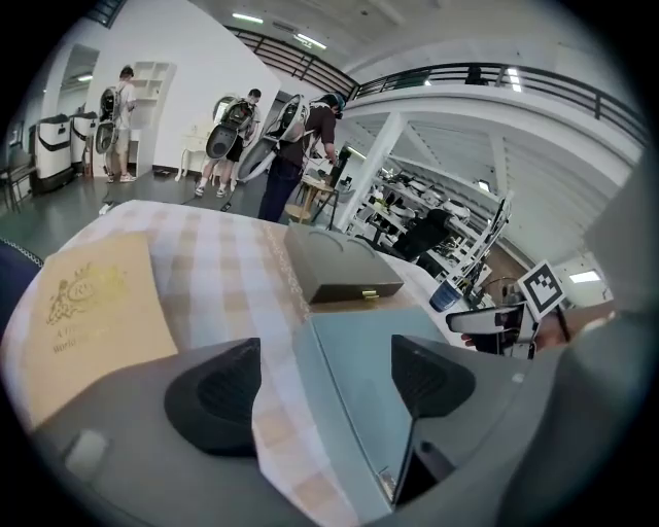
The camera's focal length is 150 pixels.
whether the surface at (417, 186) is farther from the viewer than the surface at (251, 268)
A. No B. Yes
B. Yes
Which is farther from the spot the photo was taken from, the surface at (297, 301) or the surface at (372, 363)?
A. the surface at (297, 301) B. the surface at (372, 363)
A. the surface at (297, 301)
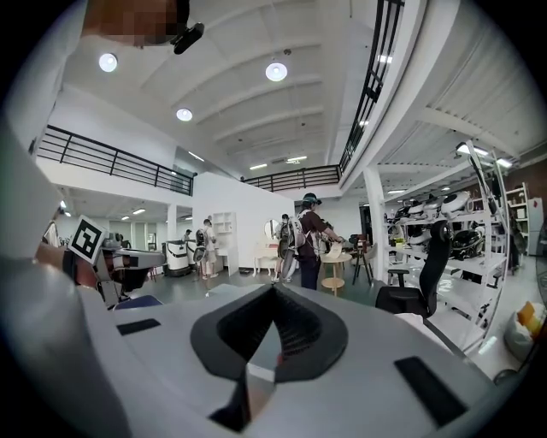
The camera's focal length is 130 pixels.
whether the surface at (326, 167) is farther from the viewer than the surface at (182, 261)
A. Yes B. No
A. Yes
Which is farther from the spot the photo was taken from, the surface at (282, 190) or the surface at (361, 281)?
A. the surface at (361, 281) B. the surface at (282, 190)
B. the surface at (282, 190)
